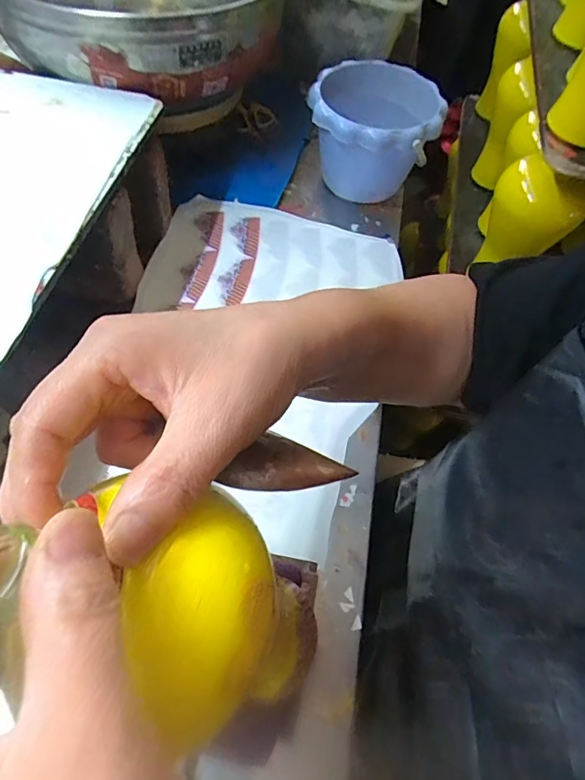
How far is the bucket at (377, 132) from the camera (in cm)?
62.5
